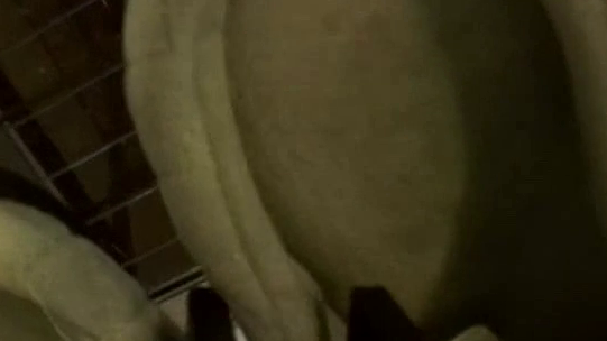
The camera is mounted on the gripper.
What is the distance between the camera and the spot at 359,111?
=> About 0.165 m.
How far would I have to move to get from the spot at 537,136 to the grey slide @ 408,91 in a straight line?
=> It comes to 0.025 m.
Estimate how far the spot at 401,307 lies from the spot at 551,289 in the physical scene.
=> Just about 0.032 m.
